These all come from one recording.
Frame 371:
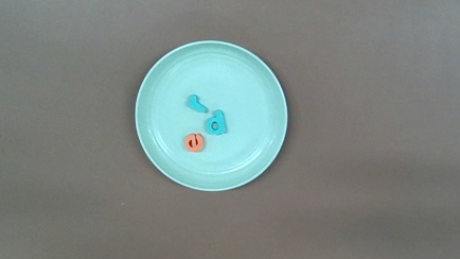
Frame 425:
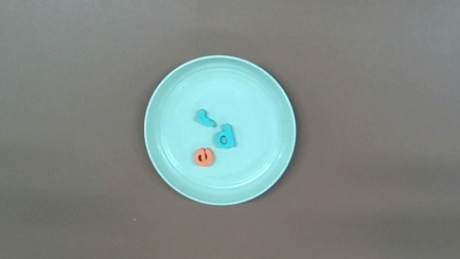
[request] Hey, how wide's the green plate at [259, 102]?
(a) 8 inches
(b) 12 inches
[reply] a
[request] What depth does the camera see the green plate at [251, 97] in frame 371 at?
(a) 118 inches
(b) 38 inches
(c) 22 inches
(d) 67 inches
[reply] c
